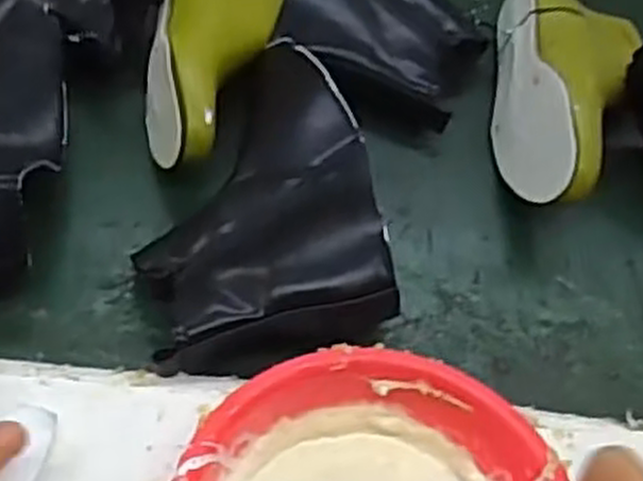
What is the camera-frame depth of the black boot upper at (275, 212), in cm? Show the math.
Edges: (279, 41), (352, 341)
Real size across the view ≈ 21.0 cm
Apparent size = √((352 - 279)² + (341 - 41)²) = 309 px
Focal length ≈ 850 px
Distance = focal length × real size / apparent size = 850 × 21.0 / 309 = 57.8 cm
